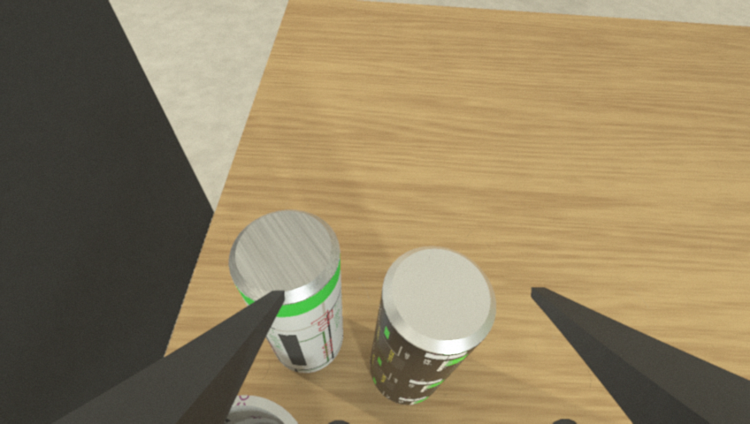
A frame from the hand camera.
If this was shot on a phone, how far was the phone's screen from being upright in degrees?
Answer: 53
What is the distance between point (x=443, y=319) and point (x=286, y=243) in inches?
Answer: 3.2
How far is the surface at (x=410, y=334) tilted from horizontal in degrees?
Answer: 45
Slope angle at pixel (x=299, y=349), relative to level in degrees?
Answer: 90
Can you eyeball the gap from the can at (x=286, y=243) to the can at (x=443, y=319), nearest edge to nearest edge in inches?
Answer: 0.9
